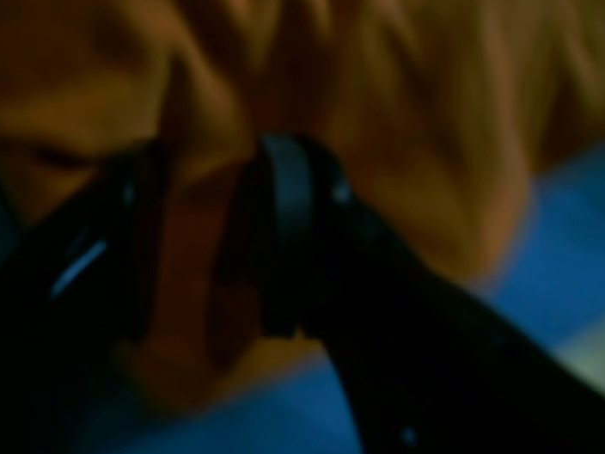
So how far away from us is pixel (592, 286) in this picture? 0.197 m
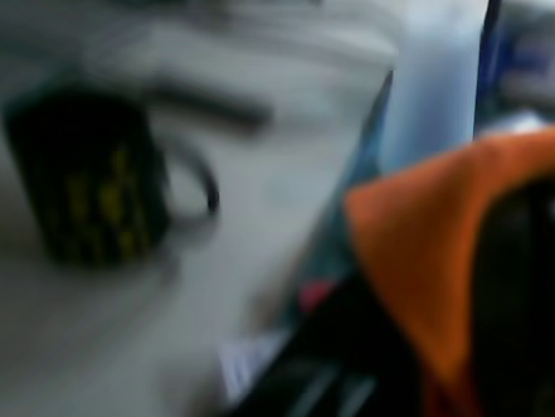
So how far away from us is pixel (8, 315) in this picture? 0.492 m
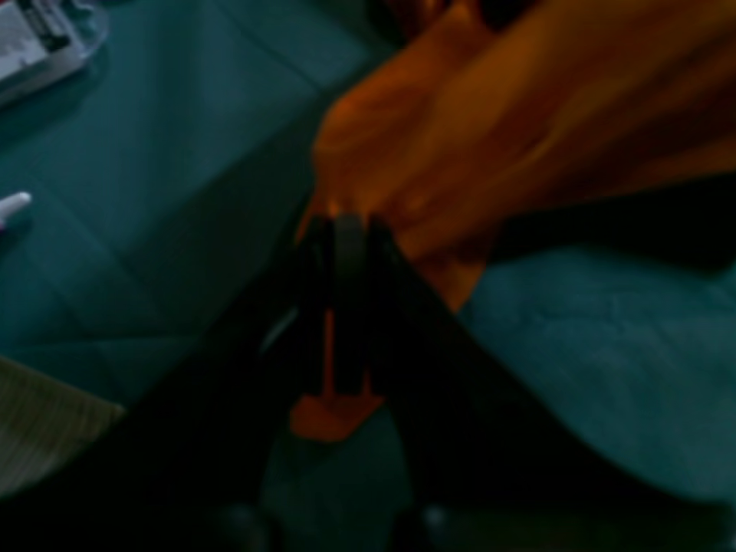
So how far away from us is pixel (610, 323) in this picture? 0.208 m
